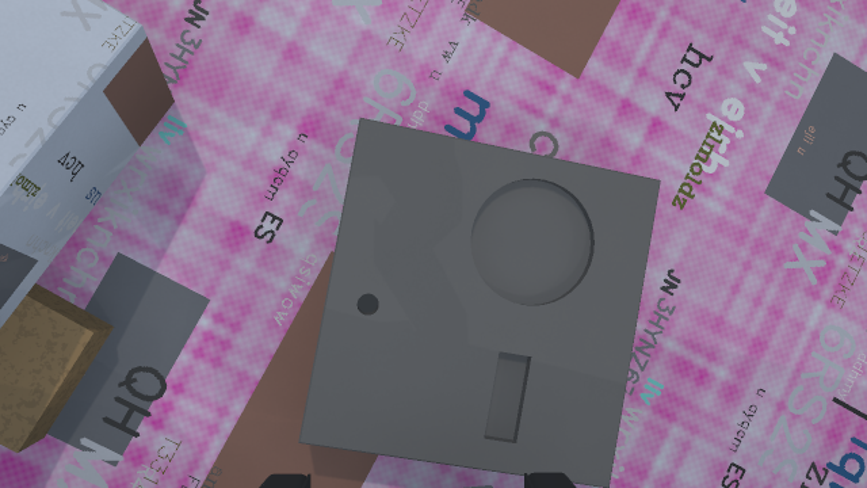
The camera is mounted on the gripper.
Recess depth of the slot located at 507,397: 0.4 cm
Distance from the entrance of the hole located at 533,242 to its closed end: 0.3 cm
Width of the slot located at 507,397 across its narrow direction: 0.9 cm
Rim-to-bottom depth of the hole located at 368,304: 0.8 cm
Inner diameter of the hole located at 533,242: 3.6 cm
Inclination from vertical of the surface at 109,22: 78°
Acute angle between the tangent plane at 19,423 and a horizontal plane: 0°
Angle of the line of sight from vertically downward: 7°
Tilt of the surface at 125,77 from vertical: 0°
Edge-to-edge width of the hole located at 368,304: 0.6 cm
